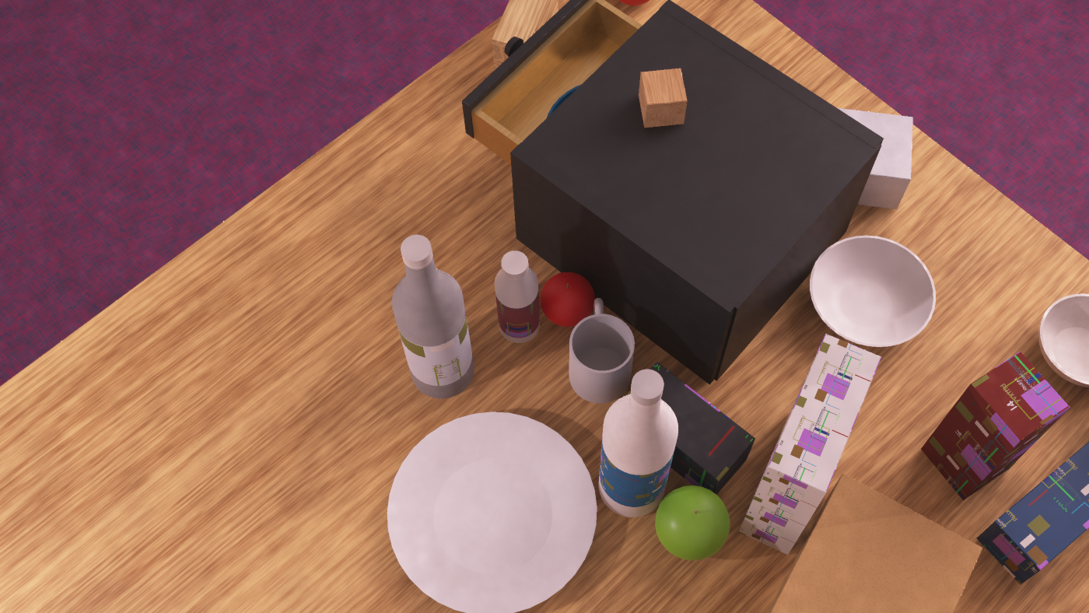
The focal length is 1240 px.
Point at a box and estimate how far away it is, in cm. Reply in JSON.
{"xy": [810, 444], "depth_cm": 120.3}
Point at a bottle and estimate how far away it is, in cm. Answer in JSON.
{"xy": [432, 324], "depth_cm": 129.9}
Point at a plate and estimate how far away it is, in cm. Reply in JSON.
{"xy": [491, 513], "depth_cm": 140.5}
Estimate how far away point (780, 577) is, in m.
1.372
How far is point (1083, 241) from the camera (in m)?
2.615
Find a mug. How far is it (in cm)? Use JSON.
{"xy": [600, 352], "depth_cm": 149.1}
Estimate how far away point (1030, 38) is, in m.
2.851
